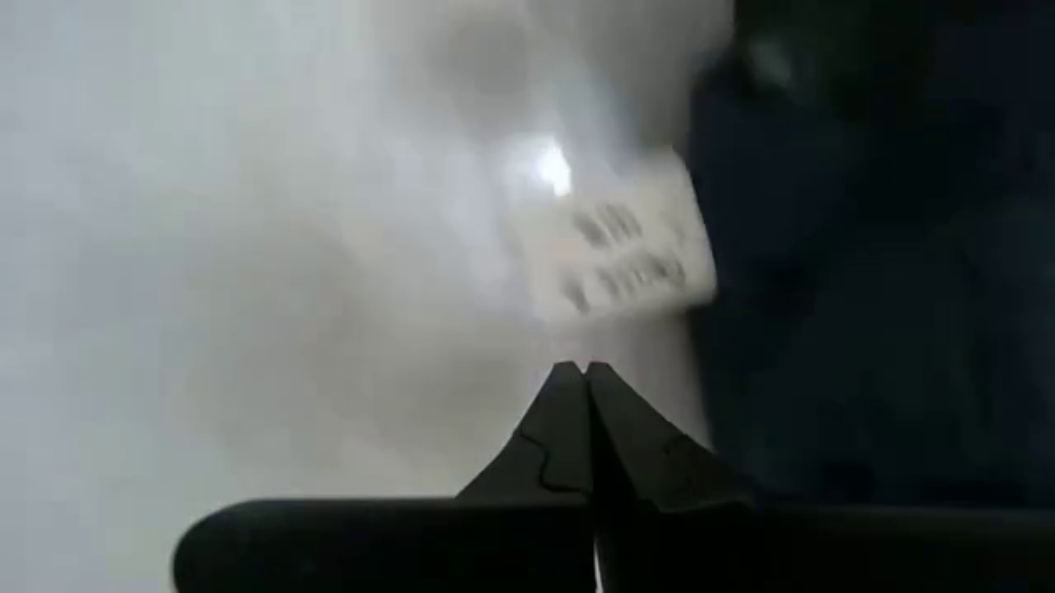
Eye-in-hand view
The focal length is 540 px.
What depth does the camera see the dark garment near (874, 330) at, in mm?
145 millimetres
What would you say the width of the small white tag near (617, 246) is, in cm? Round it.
4 centimetres
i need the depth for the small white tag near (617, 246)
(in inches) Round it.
6 inches
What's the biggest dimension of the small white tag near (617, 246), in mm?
53 millimetres
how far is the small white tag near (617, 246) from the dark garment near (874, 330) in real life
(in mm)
74 millimetres
